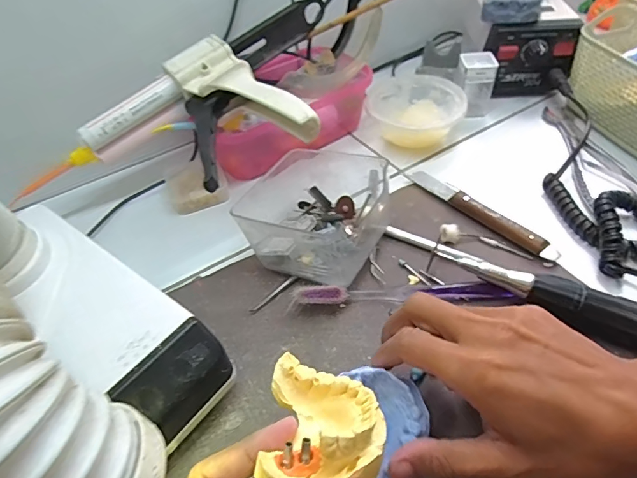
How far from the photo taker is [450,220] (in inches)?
15.17

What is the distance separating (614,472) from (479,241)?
0.20 metres

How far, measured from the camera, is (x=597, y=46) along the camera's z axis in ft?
1.43

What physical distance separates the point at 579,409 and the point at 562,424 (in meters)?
0.01

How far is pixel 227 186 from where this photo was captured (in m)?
0.44

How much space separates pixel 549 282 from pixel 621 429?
122mm

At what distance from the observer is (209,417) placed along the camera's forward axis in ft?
0.94

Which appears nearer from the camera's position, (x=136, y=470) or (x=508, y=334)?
(x=136, y=470)

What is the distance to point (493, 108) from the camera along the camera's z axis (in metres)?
0.51

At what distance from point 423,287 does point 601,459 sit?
0.531 ft

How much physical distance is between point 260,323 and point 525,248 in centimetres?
22.0

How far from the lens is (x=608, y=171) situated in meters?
0.42

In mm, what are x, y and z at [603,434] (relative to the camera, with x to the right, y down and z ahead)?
(131, 90, 202)

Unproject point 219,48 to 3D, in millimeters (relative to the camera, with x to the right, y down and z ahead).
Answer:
(-88, -169, 391)

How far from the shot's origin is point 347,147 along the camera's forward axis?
0.50 meters

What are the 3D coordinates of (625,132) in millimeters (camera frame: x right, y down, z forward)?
(301, -104, 432)

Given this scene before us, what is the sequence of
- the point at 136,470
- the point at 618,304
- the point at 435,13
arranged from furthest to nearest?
the point at 435,13 > the point at 618,304 > the point at 136,470

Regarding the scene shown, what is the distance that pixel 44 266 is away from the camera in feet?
0.93

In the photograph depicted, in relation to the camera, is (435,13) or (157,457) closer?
(157,457)

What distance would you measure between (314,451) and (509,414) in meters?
0.10

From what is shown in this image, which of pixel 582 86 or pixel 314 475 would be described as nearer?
pixel 314 475

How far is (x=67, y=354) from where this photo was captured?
0.776 feet

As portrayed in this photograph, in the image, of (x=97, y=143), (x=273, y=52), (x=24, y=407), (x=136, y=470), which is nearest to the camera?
(x=24, y=407)
